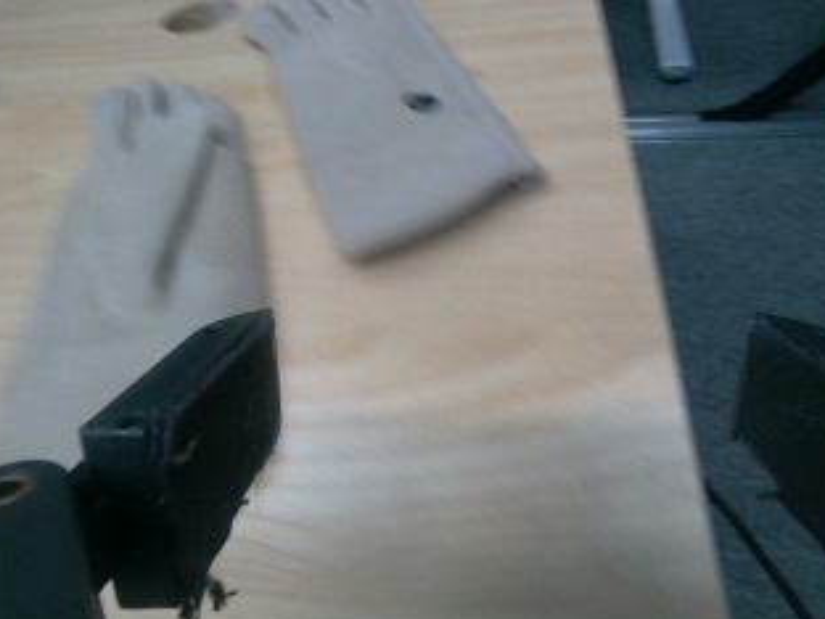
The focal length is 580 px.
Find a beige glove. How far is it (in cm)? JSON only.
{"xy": [413, 149], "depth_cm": 23.8}
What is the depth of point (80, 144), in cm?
30.1
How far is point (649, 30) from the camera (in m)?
1.403
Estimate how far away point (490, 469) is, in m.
0.163
